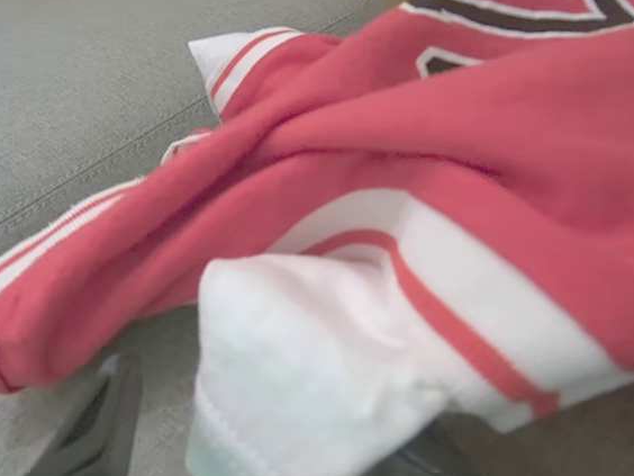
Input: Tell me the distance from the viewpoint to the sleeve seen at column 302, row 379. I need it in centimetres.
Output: 8.3
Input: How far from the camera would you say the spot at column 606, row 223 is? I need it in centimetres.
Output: 8.3
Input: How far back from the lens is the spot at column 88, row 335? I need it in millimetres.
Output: 114
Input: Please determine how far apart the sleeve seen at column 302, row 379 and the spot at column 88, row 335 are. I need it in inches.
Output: 2.2
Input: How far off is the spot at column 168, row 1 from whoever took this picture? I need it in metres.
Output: 0.550
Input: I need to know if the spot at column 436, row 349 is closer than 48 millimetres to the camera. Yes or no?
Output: no
